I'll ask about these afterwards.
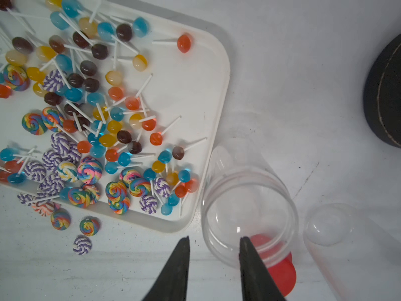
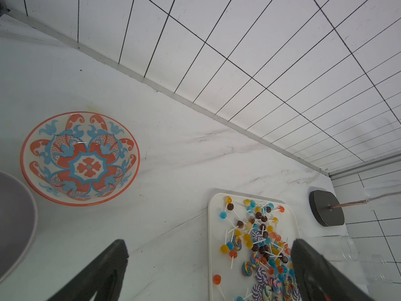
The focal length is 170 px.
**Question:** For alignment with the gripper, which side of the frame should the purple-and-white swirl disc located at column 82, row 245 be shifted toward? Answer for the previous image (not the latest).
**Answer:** Right

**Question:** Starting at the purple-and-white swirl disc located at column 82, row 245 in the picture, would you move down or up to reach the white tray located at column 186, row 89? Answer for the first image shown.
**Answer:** Up

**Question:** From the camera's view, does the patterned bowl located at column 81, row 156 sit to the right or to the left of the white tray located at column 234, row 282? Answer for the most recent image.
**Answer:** Left

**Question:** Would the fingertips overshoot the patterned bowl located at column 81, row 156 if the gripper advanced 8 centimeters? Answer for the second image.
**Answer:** No

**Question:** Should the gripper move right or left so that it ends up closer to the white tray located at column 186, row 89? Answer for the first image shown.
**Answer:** Left

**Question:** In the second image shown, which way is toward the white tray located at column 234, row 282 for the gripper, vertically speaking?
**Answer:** Down

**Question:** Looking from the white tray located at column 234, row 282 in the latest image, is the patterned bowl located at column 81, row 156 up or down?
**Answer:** Up

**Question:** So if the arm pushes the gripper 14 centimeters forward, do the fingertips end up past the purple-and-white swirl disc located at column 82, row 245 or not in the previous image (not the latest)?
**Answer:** Yes

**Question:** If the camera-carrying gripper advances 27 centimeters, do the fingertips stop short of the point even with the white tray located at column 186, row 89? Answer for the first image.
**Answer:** No

